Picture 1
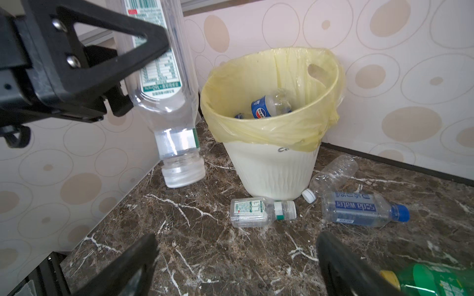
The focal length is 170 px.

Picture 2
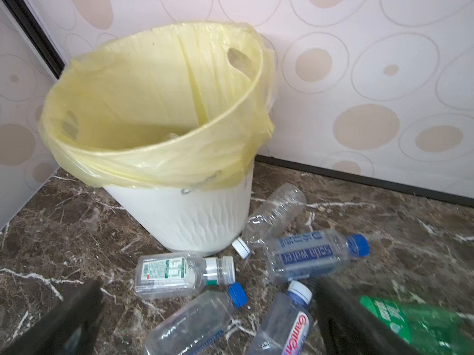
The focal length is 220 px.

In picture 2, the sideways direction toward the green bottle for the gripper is right.
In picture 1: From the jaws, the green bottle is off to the right as seen in the photo.
